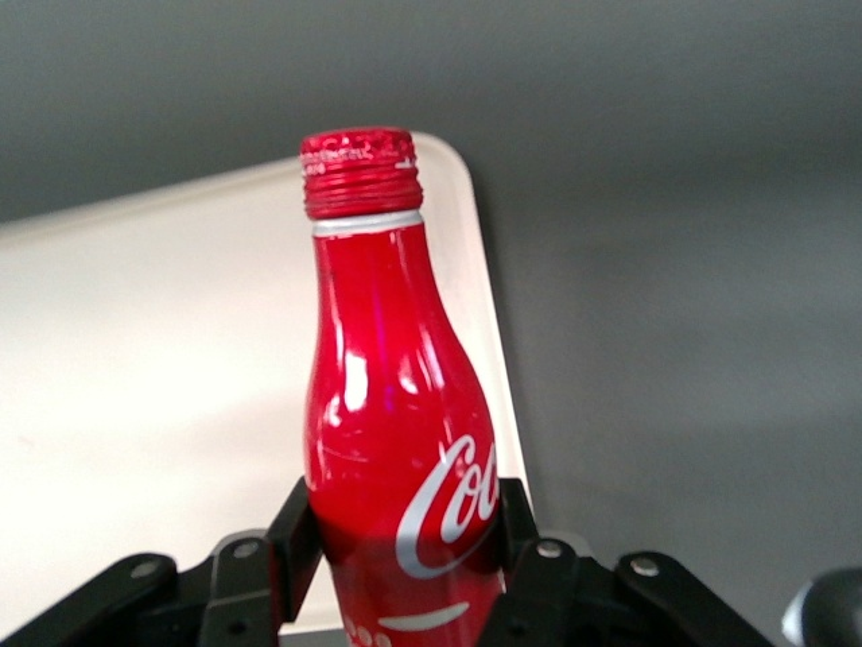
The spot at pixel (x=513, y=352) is 0.0 cm above the work surface.
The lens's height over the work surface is 29.8 cm.
